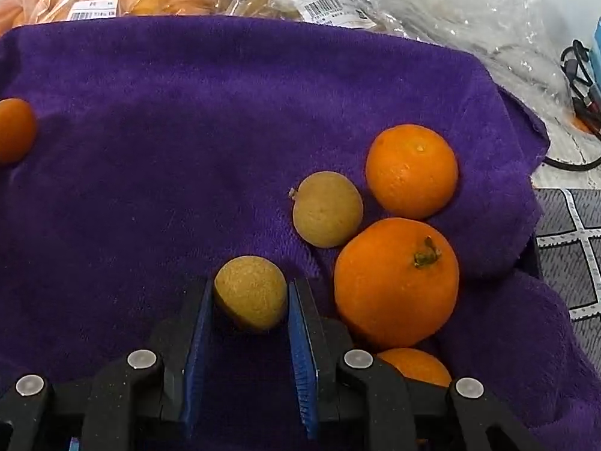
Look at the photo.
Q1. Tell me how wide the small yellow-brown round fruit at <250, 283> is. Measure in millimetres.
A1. Maybe 22 mm.

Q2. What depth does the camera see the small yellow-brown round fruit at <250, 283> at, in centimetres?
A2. The camera is 11.2 cm from the small yellow-brown round fruit at <250, 283>.

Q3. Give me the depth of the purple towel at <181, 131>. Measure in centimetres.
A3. That's 18.4 cm.

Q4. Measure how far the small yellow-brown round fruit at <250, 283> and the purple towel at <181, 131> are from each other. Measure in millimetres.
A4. 100 mm or so.

